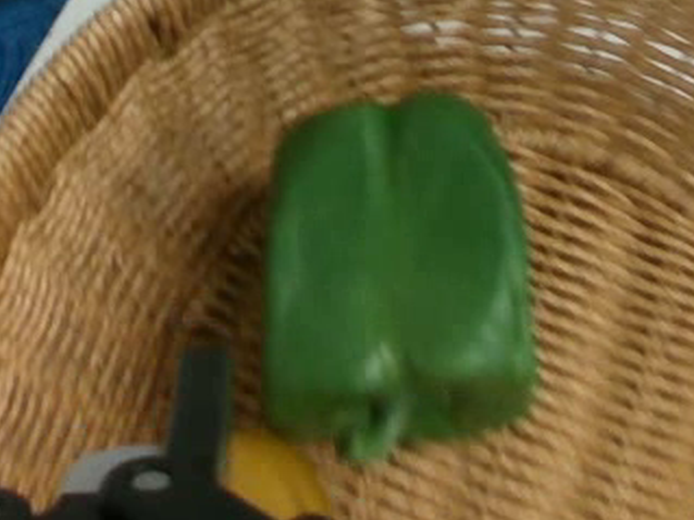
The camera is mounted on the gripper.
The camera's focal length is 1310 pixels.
1. Would denying that the green pepper near column 399, row 268 is to the right of the yellow fruit near column 255, row 479 be a mistake?
Yes
2. Which way should I push the yellow fruit near column 255, row 479 to get it closer to the green pepper near column 399, row 268: right or left, from the camera's view?
Right
